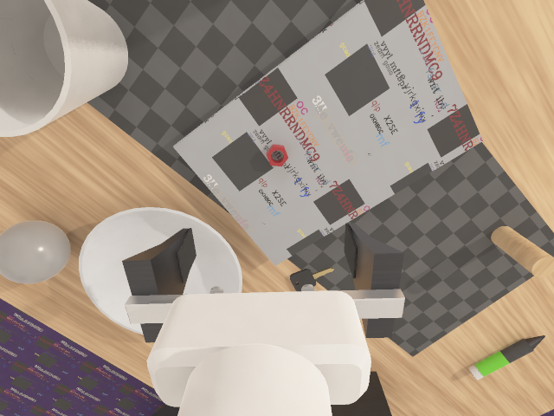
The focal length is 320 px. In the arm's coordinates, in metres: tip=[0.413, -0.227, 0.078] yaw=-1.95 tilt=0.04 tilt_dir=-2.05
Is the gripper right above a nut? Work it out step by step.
Nut: at (280, 161)
Going straight down, the gripper lands at: (268, 171)
Error right in the picture ≈ 0.011 m
Error up in the picture ≈ 0.010 m
Picture right, in the arm's axes = (cos(yaw), sin(yaw)) = (cos(-1.95), sin(-1.95)) = (-0.370, -0.929)
Picture up, in the arm's axes = (-sin(yaw), cos(yaw)) = (0.929, -0.370)
Move = error right × picture right + error up × picture up = 0.011 × (-0.370, -0.929) + 0.010 × (0.929, -0.370) = (0.005, -0.014) m
New position = tip + move = (0.413, -0.227) + (0.005, -0.014) = (0.418, -0.241) m
Distance to move = √(0.005² + (-0.014)²) = 0.015 m
Lined up (within 0.02 m)? 0.015 < 0.02, so yes
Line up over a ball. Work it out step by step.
Ball: at (33, 251)
Going straight down, the gripper lands at: (268, 171)
Error right in the picture ≈ -0.199 m
Error up in the picture ≈ -0.048 m
Picture right, in the arm's axes = (cos(yaw), sin(yaw)) = (cos(-1.95), sin(-1.95)) = (-0.370, -0.929)
Picture up, in the arm's axes = (-sin(yaw), cos(yaw)) = (0.929, -0.370)
Move = error right × picture right + error up × picture up = -0.199 × (-0.370, -0.929) + (-0.048) × (0.929, -0.370) = (0.029, 0.203) m
New position = tip + move = (0.413, -0.227) + (0.029, 0.203) = (0.442, -0.024) m
Distance to move = √(0.029² + 0.203²) = 0.205 m
Lined up already (within 0.02 m)? 0.205 ≥ 0.02, so no
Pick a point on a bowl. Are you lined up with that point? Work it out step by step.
Bowl: at (141, 237)
Going straight down, the gripper lands at: (268, 171)
Error right in the picture ≈ -0.128 m
Error up in the picture ≈ -0.064 m
Picture right, in the arm's axes = (cos(yaw), sin(yaw)) = (cos(-1.95), sin(-1.95)) = (-0.370, -0.929)
Picture up, in the arm's axes = (-sin(yaw), cos(yaw)) = (0.929, -0.370)
Move = error right × picture right + error up × picture up = -0.128 × (-0.370, -0.929) + (-0.064) × (0.929, -0.370) = (-0.012, 0.143) m
New position = tip + move = (0.413, -0.227) + (-0.012, 0.143) = (0.401, -0.084) m
Distance to move = √((-0.012)² + 0.143²) = 0.144 m
Lined up (within 0.02 m)? 0.144 ≥ 0.02, so no
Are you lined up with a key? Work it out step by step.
Key: at (306, 277)
Going straight down, the gripper lands at: (268, 171)
Error right in the picture ≈ 0.035 m
Error up in the picture ≈ -0.125 m
Picture right, in the arm's axes = (cos(yaw), sin(yaw)) = (cos(-1.95), sin(-1.95)) = (-0.370, -0.929)
Picture up, in the arm's axes = (-sin(yaw), cos(yaw)) = (0.929, -0.370)
Move = error right × picture right + error up × picture up = 0.035 × (-0.370, -0.929) + (-0.125) × (0.929, -0.370) = (-0.129, 0.014) m
New position = tip + move = (0.413, -0.227) + (-0.129, 0.014) = (0.284, -0.213) m
Distance to move = √((-0.129)² + 0.014²) = 0.130 m
Lined up (within 0.02 m)? 0.130 ≥ 0.02, so no
